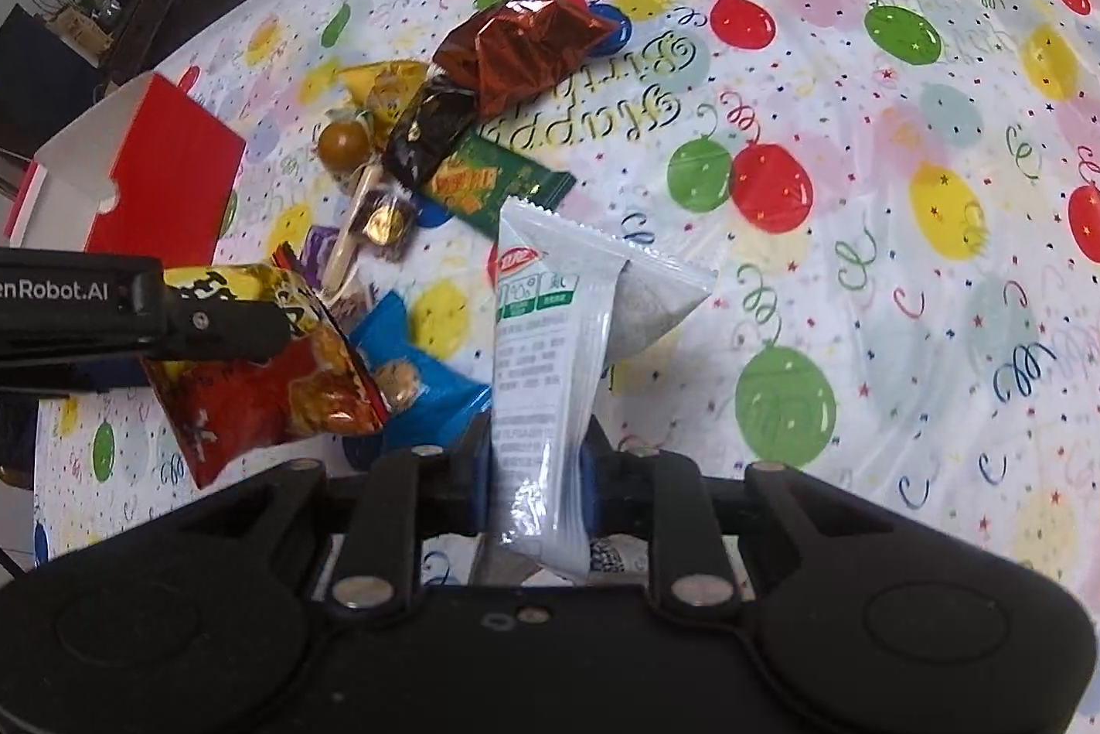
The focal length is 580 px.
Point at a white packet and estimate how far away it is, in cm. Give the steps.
Location: (570, 286)
Edges: (496, 533), (611, 236)
Size in pixels = sqrt((611 - 496)**2 + (533 - 236)**2) = 318 px
Physical size ~ 7.5 cm
Depth = focal length * physical size / size in pixels = 580 * 7.5 / 318 = 13.7 cm
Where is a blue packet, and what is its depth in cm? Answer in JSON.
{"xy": [433, 401], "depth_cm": 25.3}
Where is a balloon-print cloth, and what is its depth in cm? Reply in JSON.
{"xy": [901, 119], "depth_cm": 24.6}
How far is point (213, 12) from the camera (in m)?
2.288
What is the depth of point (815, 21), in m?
0.285
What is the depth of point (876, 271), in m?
0.229
